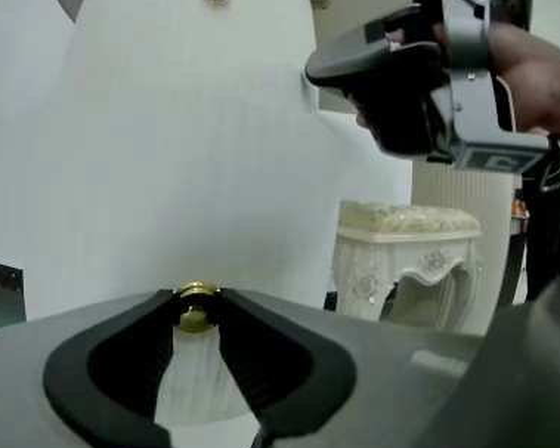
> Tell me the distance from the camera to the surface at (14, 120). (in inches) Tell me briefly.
That's 11.8 inches.
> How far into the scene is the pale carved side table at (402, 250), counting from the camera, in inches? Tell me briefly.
Its depth is about 11.7 inches.
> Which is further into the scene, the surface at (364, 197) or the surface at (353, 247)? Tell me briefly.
The surface at (364, 197) is the farther one.
